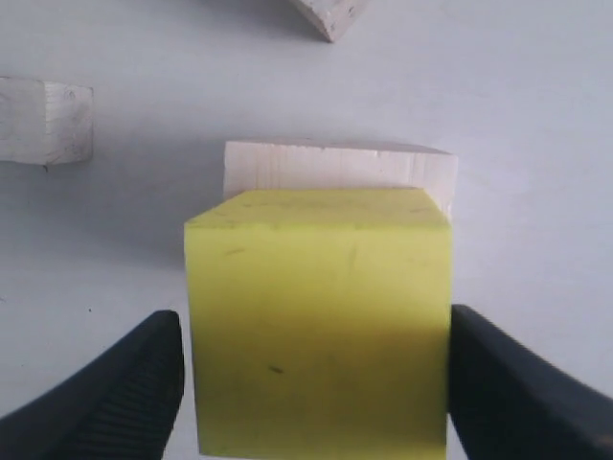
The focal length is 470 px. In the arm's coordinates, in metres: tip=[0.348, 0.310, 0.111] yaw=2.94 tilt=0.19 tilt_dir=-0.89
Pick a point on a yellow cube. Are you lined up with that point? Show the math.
Yellow cube: pixel (320, 287)
Going straight down, the gripper lands at: (311, 344)
Error right in the image ≈ 0.004 m
Error up in the image ≈ 0.022 m
Image right, in the arm's axes = (cos(yaw), sin(yaw)) = (cos(2.94), sin(2.94)) = (-0.980, 0.200)
Image up, in the arm's axes = (-sin(yaw), cos(yaw)) = (-0.200, -0.980)
Move = error right * image right + error up * image up = 0.004 * (-0.980, 0.200) + 0.022 * (-0.200, -0.980) = (-0.008, -0.021) m
New position = tip + move = (0.348, 0.310) + (-0.008, -0.021) = (0.340, 0.289) m
Length of the move = sqrt((-0.008)^2 + (-0.021)^2) = 0.022 m
Lined up (within 0.02 m)? 0.022 >= 0.02, so no
